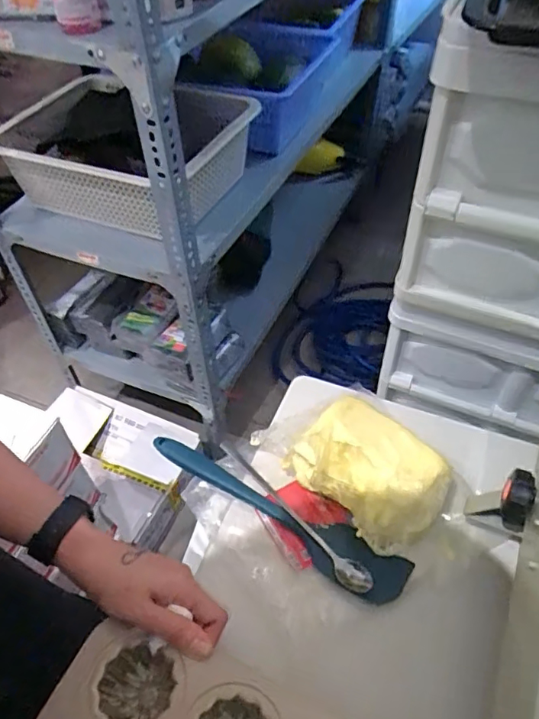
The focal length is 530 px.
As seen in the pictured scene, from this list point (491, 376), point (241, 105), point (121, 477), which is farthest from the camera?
point (121, 477)

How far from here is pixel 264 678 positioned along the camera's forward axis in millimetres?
364

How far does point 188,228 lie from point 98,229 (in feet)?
0.83

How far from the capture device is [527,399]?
0.65 m

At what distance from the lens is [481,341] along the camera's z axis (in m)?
0.61

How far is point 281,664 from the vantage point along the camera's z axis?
382 mm

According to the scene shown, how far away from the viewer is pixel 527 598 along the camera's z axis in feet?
1.38

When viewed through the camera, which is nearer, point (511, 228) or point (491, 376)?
point (511, 228)

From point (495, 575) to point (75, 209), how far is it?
3.194 feet

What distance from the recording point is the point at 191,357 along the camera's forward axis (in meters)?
1.13

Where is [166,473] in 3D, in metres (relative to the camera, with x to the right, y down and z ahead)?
(-0.245, 0.271, 1.232)

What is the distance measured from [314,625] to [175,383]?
87.9cm

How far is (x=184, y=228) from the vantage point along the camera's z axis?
89.3 centimetres

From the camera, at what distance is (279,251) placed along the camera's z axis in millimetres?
1921

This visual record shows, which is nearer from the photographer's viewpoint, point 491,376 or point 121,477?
point 491,376

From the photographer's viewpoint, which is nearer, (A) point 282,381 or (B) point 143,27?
(B) point 143,27

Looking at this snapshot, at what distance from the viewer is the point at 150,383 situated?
1291mm

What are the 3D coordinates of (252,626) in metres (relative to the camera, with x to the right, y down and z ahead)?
(-0.014, 0.216, 0.413)

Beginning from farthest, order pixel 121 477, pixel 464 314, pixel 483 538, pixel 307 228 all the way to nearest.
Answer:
pixel 307 228 > pixel 121 477 > pixel 464 314 > pixel 483 538

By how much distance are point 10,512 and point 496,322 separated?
501mm

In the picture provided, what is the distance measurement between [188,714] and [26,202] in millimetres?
1025

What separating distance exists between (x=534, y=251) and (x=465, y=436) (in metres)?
0.19

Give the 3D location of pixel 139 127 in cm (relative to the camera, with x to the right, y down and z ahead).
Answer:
(-18.7, -33.0, 76.9)
